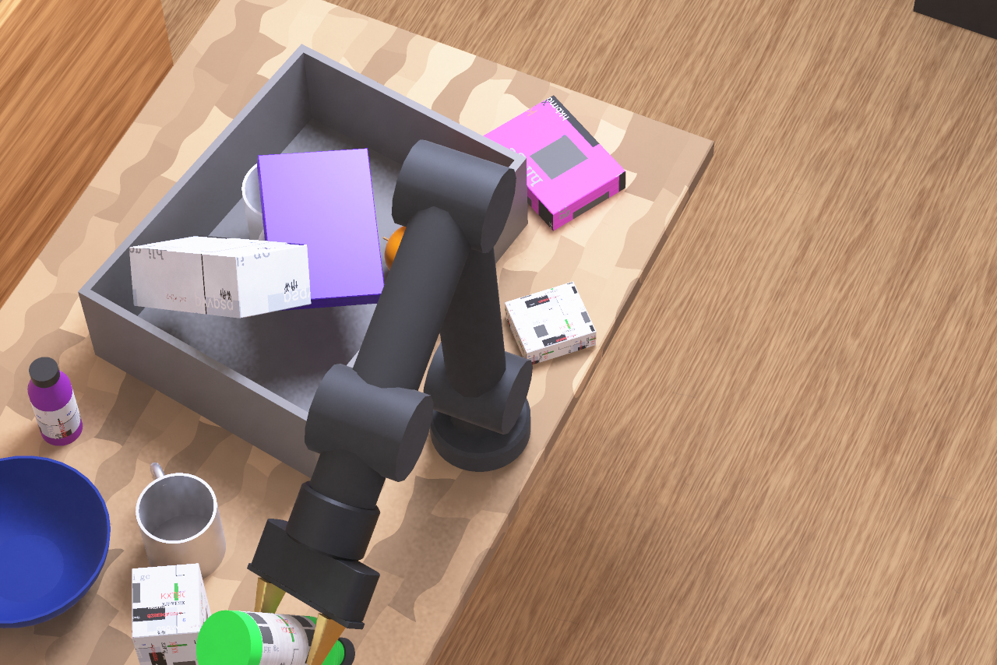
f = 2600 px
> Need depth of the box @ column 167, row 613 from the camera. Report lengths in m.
2.4 metres
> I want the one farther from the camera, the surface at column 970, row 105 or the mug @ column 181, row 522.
the surface at column 970, row 105
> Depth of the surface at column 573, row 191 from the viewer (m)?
2.9 metres
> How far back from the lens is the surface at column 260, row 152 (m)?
2.9 metres
